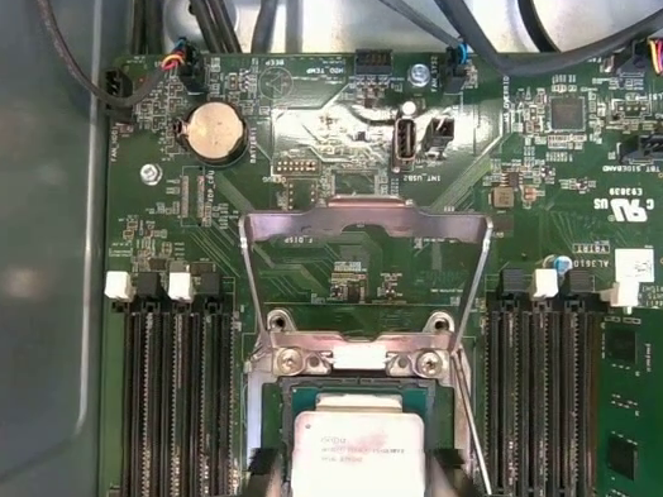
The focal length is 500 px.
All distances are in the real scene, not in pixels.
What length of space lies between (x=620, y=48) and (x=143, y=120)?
168 mm

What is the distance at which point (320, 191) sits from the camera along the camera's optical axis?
0.177 m

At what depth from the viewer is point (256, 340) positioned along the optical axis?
6.72 inches

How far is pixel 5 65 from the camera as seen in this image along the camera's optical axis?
0.132m

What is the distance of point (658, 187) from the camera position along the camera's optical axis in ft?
0.569

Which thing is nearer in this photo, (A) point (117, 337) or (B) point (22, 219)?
(B) point (22, 219)

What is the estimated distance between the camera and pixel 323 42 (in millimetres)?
197

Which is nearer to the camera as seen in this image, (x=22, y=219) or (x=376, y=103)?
(x=22, y=219)

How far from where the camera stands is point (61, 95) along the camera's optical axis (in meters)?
0.157

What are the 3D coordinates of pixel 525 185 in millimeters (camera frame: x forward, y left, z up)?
(175, -67, 22)

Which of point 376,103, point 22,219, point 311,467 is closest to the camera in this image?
point 22,219

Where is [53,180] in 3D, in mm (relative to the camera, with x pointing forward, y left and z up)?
(153, 85, 21)

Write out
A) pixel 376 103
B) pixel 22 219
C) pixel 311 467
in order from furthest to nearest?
pixel 376 103 > pixel 311 467 > pixel 22 219

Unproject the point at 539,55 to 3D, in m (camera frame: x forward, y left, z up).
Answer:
(0.177, -0.073, 0.067)

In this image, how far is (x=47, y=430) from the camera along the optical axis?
146 mm

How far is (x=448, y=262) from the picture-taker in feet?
0.568

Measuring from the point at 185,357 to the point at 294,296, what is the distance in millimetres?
42

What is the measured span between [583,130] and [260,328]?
5.16 inches

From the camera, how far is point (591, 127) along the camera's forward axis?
0.176 metres

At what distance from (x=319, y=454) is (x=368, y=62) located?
13.4 cm

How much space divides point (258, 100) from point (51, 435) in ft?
0.421

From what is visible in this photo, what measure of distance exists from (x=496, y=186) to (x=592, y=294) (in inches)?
1.87
